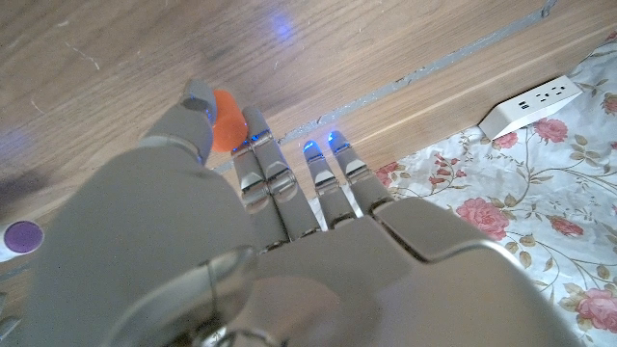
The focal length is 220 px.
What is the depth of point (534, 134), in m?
0.455
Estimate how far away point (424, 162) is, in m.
0.484
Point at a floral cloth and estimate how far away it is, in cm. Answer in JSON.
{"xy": [525, 183], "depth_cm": 41.8}
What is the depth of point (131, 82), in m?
0.165
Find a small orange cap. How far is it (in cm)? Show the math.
Position in the image: (229, 129)
Edge pixels: (229, 93), (229, 150)
Size in the image = 150 − 93 = 57 px
True size ≈ 3.4 cm
Distance = focal length × true size / size in the image = 220 × 3.4 / 57 = 13.1 cm
